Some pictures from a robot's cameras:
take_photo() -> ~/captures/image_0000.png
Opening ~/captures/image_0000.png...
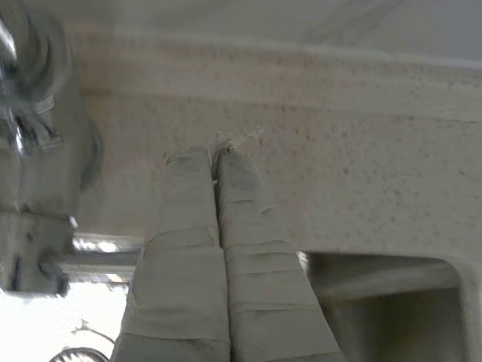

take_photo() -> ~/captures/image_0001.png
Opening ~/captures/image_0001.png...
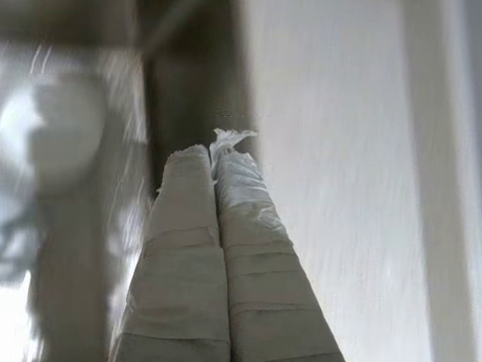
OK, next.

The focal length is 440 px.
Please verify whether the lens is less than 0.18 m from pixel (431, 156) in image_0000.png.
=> No
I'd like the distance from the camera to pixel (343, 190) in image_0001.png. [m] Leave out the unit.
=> 0.374
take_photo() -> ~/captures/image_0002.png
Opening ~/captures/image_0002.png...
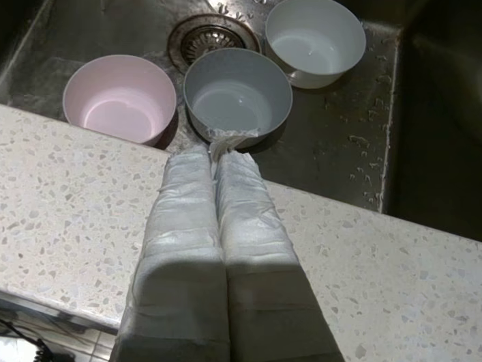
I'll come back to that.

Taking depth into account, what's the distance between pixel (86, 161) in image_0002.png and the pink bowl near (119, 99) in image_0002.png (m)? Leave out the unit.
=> 0.284
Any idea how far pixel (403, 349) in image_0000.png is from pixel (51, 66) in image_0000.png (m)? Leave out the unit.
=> 0.297
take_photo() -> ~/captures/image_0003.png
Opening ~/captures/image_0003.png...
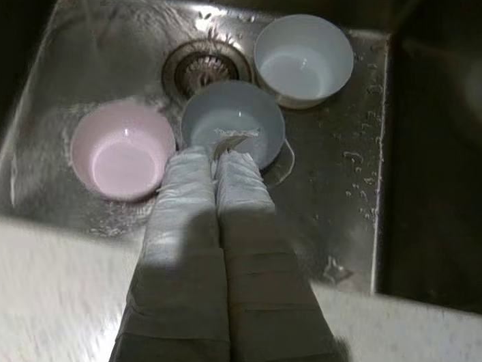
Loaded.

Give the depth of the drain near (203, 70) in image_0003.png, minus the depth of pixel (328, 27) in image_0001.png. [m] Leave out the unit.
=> 0.205
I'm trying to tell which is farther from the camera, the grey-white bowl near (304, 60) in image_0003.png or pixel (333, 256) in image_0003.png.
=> grey-white bowl near (304, 60) in image_0003.png
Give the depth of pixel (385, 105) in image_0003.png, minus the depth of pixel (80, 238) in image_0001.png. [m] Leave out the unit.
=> 0.115
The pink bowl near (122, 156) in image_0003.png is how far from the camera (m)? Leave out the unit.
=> 0.526
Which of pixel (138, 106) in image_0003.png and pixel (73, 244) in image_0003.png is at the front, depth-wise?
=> pixel (73, 244) in image_0003.png
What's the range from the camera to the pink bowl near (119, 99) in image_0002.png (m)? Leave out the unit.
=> 0.503
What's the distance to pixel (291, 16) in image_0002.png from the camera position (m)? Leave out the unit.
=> 0.568
